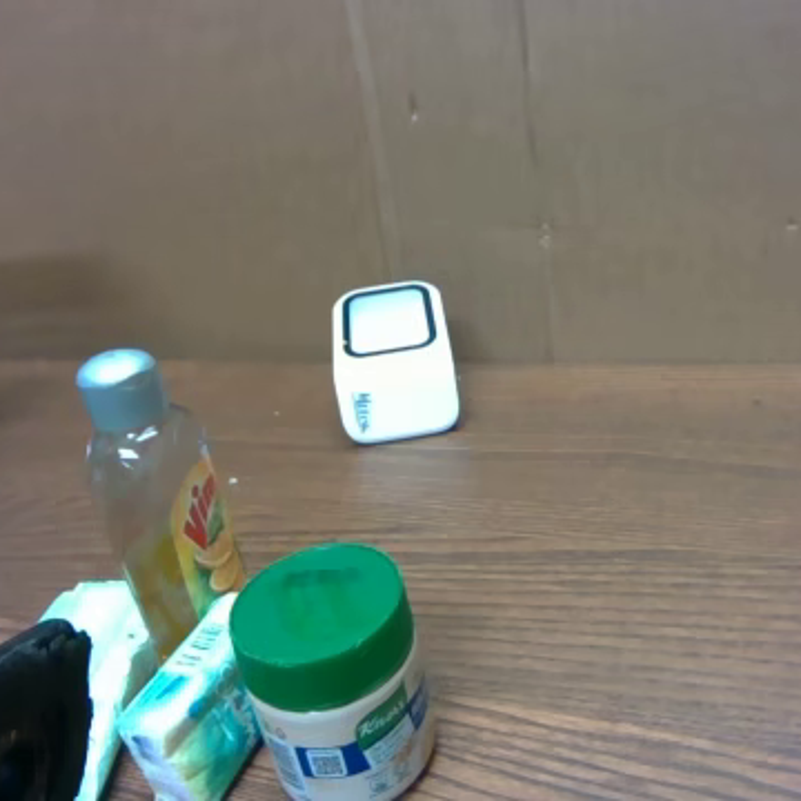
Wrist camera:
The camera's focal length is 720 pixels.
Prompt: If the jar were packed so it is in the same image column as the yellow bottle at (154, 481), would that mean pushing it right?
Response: No.

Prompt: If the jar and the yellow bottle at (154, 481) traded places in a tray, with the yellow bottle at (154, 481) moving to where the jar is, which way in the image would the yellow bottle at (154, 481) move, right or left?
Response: Right.

